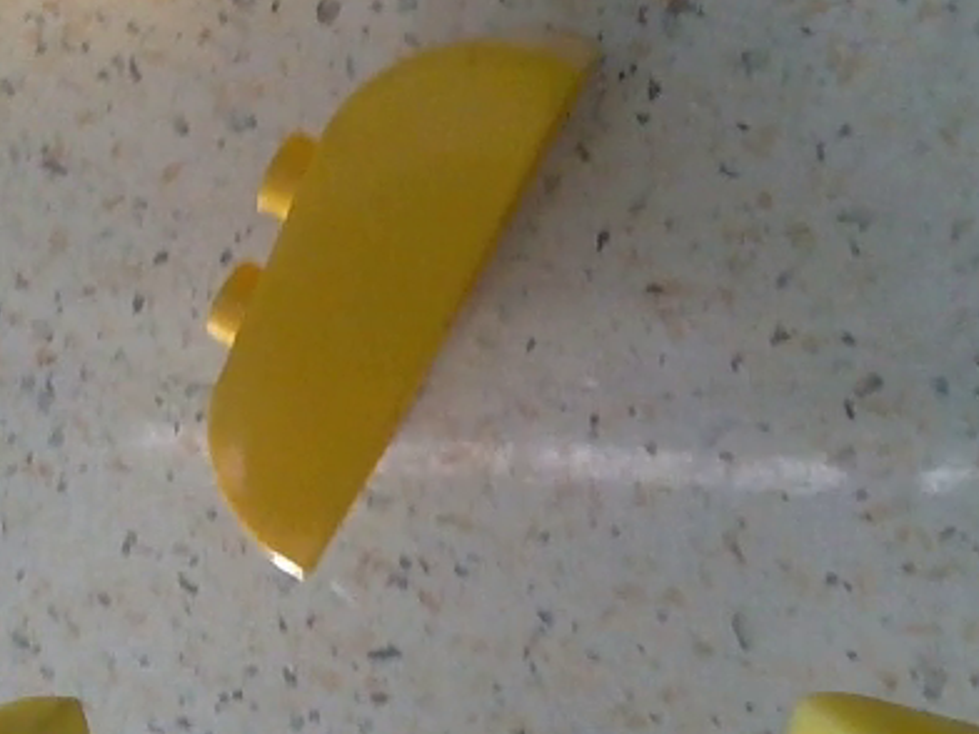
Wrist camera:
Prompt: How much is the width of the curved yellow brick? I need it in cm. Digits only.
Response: 2.0

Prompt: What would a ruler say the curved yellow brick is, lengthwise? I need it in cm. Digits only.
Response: 5.7

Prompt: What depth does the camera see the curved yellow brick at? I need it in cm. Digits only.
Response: 9.8

